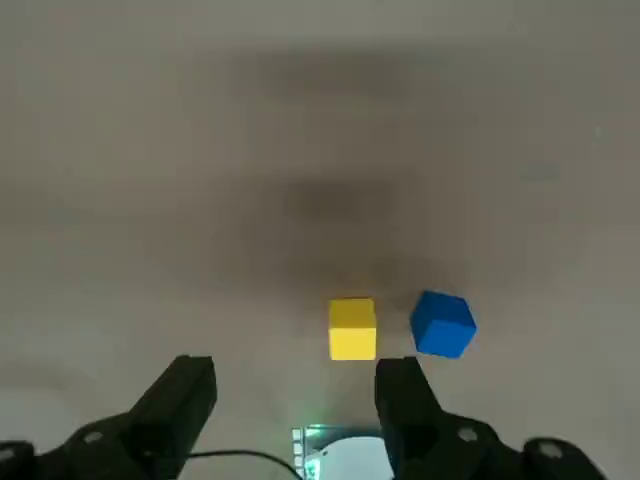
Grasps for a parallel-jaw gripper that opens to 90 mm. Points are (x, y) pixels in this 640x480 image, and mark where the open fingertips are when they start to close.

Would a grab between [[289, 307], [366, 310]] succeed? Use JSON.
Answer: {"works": false, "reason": "finger_hits_object"}

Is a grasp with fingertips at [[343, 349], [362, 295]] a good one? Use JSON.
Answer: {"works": true}

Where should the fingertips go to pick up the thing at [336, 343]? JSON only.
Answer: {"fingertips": [[320, 324], [383, 323]]}

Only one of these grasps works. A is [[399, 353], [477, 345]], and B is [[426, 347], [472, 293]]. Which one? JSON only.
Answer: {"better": "B", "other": "misses"}

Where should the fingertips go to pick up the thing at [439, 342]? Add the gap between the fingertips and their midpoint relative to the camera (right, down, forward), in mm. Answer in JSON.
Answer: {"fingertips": [[404, 334], [480, 308]], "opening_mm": 87, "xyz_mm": [131, 86, 427]}

